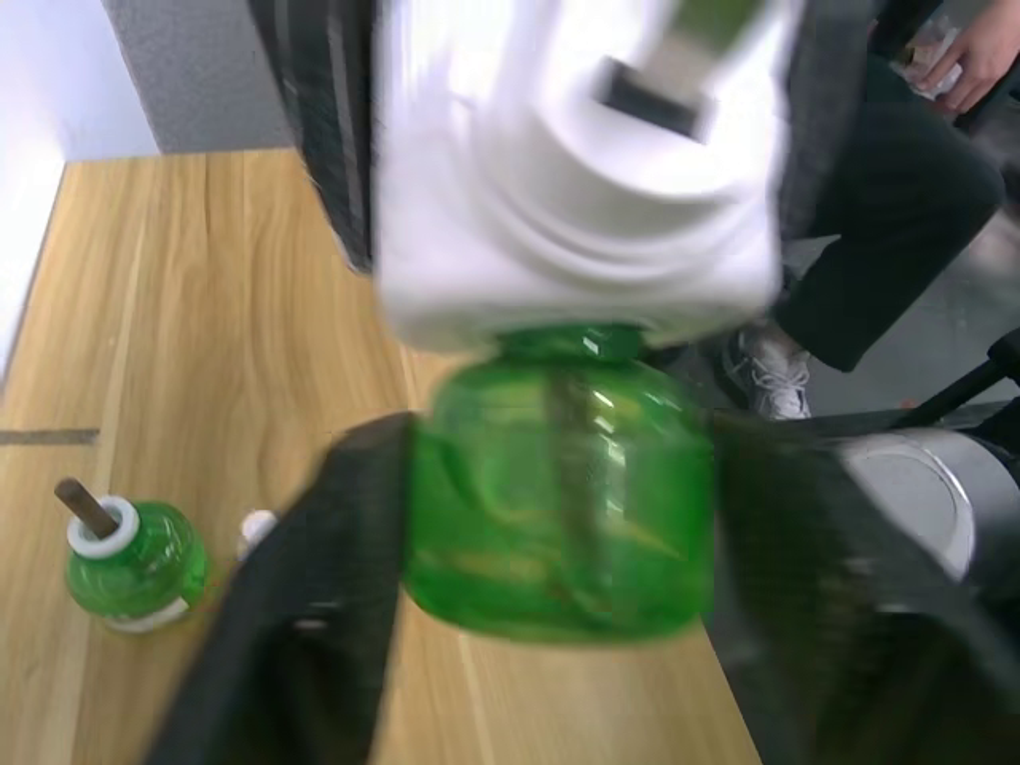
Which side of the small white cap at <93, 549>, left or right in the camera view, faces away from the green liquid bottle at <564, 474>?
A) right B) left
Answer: B)
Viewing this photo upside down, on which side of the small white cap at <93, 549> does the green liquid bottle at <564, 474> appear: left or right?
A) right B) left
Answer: B)
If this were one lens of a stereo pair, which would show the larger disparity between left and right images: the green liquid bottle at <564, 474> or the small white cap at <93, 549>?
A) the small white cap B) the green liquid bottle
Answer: B)
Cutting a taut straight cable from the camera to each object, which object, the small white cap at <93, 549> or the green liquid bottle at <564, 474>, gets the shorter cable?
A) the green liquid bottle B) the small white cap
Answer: A)
